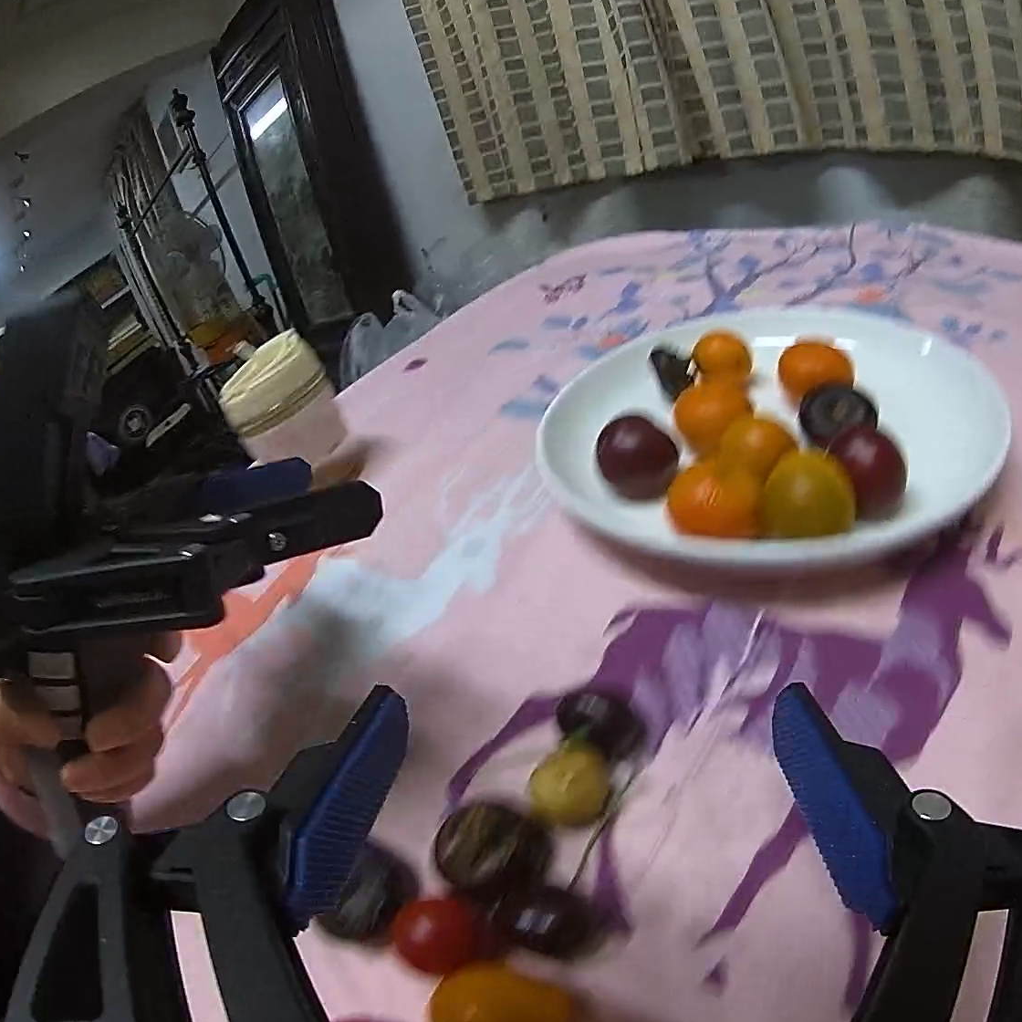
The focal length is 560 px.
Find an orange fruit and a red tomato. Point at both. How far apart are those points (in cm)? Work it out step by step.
Orange fruit: pixel (713, 501), depth ≈ 22.1 cm
Red tomato: pixel (439, 937), depth ≈ 12.8 cm
Offset in the image plane ≈ 15.9 cm
Depth offset = 22.1 − 12.8 = 9.3 cm
Distance = √(offset in the image plane² + depth offset²) = √(15.9² + 9.3²) = 18.4 cm
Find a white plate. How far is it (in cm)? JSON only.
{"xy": [941, 406], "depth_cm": 26.2}
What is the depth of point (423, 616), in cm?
27.1
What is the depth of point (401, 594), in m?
0.289
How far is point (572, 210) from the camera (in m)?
1.171
